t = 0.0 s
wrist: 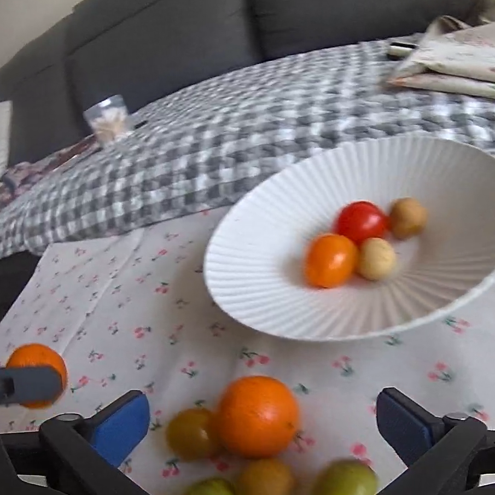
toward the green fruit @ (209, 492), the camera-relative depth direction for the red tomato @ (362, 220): closer
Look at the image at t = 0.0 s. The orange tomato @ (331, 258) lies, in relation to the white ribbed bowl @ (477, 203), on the left side of it in the image.
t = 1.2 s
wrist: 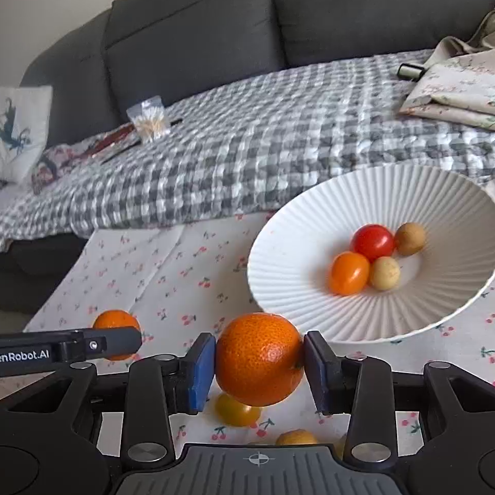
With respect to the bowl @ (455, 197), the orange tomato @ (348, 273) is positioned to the left in the frame.
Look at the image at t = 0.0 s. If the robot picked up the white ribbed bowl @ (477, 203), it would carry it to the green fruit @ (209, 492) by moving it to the left in the frame.
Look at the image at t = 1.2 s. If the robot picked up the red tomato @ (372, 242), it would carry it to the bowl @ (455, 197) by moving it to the right in the frame.
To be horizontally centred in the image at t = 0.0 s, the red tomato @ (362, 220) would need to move left.
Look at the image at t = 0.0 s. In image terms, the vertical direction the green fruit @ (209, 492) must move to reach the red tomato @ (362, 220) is up.
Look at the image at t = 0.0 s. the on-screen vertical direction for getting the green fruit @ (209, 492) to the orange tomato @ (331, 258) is up
